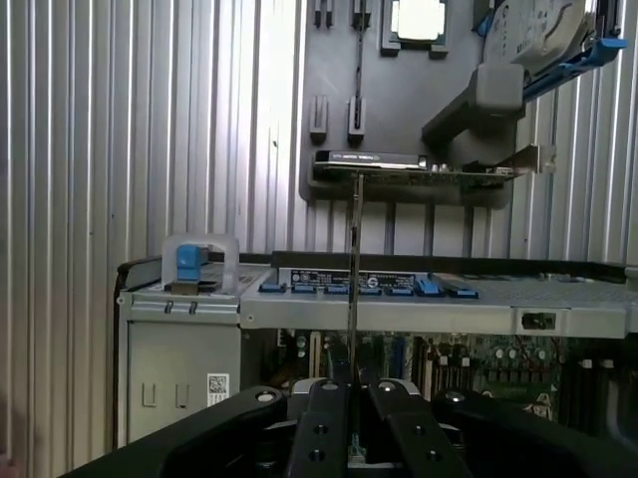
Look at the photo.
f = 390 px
[INFO] farther from camera (the ribbed metal tabletop at x=101, y=149 vs the spot at pixel x=233, y=320): the ribbed metal tabletop at x=101, y=149
[INFO] the spot at pixel x=188, y=112 depth estimate: 38.2 cm
[INFO] the ribbed metal tabletop at x=101, y=149 to the spot at pixel x=188, y=112 straight line: 9.5 cm
